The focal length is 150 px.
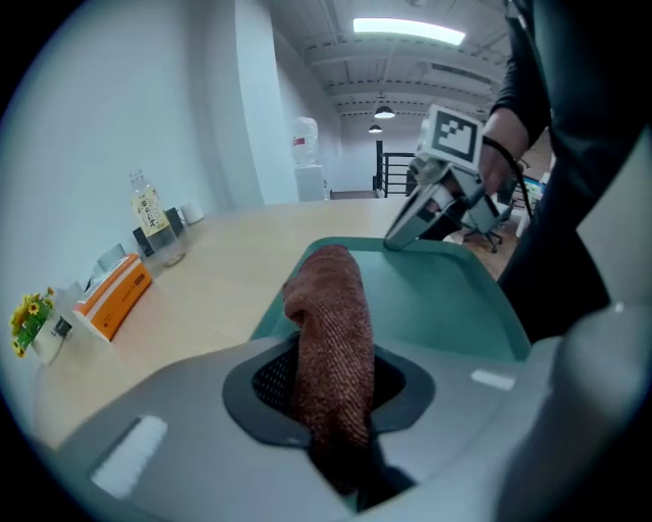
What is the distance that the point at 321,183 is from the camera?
1460mm

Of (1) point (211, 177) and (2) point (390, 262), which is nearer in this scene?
(2) point (390, 262)

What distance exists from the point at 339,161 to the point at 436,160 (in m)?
4.86

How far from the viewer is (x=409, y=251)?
216mm

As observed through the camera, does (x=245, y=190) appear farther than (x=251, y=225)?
Yes

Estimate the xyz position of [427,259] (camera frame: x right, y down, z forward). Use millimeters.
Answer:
(146, 2, 196)

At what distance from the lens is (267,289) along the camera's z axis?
0.18 m

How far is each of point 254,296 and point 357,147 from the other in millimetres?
4990

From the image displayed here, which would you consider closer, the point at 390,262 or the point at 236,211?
the point at 390,262

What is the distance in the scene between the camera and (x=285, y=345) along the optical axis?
0.08m

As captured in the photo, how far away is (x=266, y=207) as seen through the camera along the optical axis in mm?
524

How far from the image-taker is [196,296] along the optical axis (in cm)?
18.1

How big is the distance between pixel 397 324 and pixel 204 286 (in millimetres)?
262

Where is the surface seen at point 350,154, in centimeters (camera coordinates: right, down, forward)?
(74.2, -303.1, 396.5)

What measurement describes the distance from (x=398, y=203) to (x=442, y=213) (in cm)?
27.4

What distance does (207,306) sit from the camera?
0.542 feet

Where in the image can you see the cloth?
(329, 305)

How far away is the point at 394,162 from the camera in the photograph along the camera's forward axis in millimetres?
3366

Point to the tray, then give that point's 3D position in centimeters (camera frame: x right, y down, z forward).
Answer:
(448, 297), at (13.7, 4.4, 14.2)
